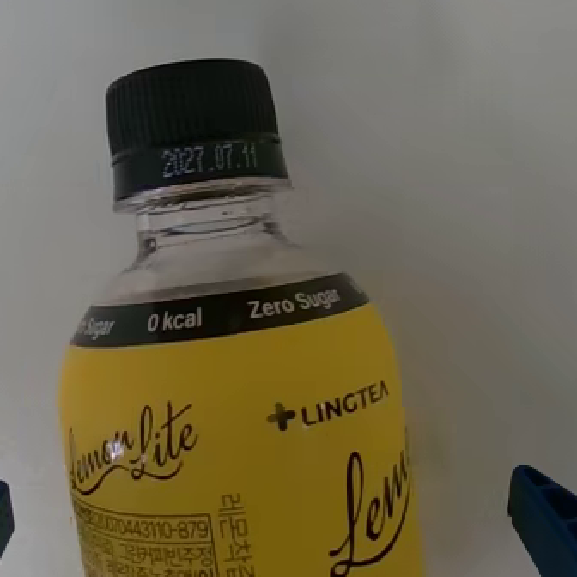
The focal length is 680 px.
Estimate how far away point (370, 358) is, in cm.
11.0
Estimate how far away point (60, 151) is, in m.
0.163
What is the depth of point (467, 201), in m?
0.148
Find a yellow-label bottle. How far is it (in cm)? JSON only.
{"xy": [256, 553], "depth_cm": 9.9}
